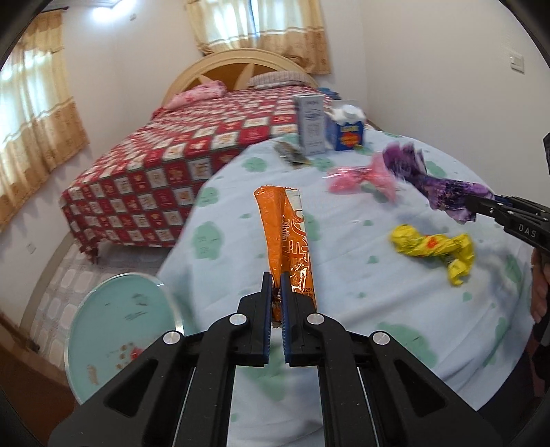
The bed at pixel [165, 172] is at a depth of 0.680m.
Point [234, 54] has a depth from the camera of 1.819m.
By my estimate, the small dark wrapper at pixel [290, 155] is 0.410m from the camera.
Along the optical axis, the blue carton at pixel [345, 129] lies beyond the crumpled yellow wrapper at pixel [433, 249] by 0.225m.
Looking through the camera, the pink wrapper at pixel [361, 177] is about 0.304m away.
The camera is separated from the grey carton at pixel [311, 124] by 0.390m.
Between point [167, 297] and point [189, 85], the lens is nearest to point [167, 297].
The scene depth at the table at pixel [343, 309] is 0.176m.
